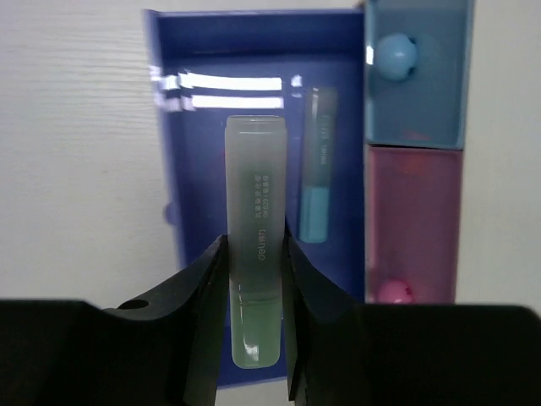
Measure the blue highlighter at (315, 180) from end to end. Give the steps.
Actual size: about 12.1 cm
Opposite edges: (311, 243), (322, 88)
Size in the image = sqrt((322 - 311)^2 + (243 - 88)^2) = 155 px
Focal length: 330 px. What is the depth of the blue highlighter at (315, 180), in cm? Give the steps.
Depth = focal length * actual size / size in the image = 330 * 12.1 / 155 = 25.8 cm
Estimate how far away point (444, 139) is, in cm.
12.0
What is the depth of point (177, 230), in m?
0.187
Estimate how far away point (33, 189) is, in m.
0.237
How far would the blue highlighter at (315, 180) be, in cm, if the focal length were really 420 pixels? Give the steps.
Depth = focal length * actual size / size in the image = 420 * 12.1 / 155 = 32.8 cm
